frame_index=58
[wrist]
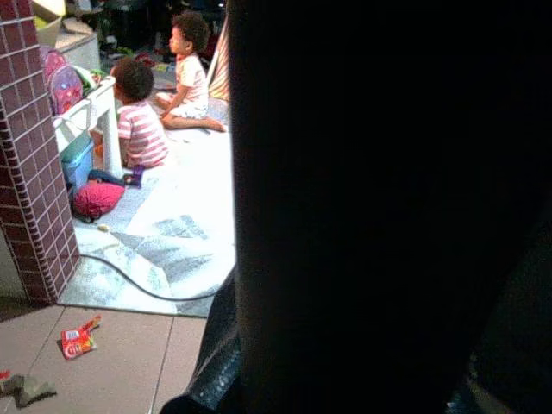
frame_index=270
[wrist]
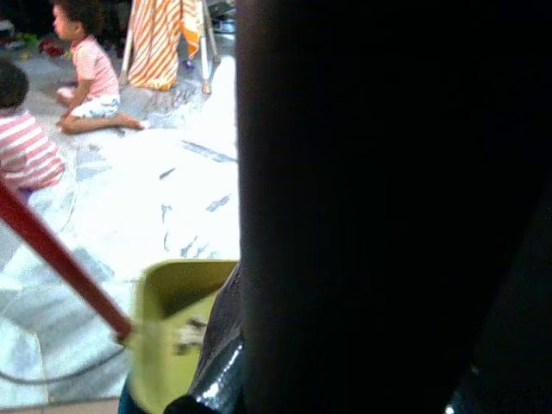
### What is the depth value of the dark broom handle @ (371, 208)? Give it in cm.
6.2 cm.

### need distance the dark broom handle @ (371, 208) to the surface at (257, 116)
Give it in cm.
2.6 cm.

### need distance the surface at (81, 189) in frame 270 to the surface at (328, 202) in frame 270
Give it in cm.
146.9 cm.

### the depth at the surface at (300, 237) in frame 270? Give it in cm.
6.5 cm.

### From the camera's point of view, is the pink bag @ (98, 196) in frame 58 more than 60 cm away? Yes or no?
Yes.

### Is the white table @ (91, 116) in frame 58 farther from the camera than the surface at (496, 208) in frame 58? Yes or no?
Yes.

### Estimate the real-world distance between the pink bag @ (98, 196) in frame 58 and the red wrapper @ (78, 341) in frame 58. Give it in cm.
53.0 cm.

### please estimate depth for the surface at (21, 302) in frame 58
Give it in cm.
94.2 cm.

